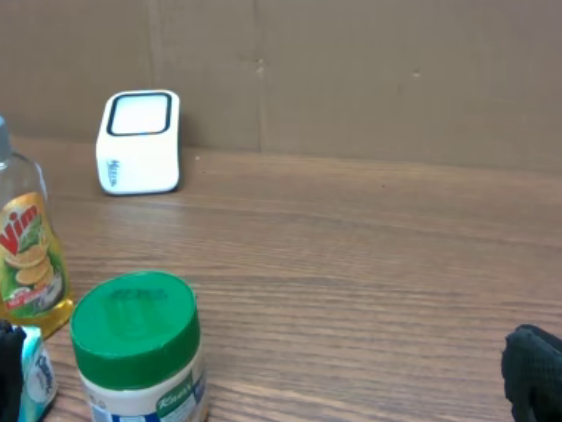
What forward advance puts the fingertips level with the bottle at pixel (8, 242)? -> About 7.4 inches along the axis.
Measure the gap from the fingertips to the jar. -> approx 6.8 inches
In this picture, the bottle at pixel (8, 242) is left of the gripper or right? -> Left for the bottle at pixel (8, 242).
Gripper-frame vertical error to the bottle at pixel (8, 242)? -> You'd move 3.9 inches down.
